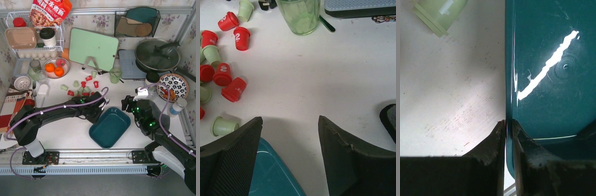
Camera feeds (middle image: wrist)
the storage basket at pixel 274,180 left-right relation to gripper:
left
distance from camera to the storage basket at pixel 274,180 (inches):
9.9
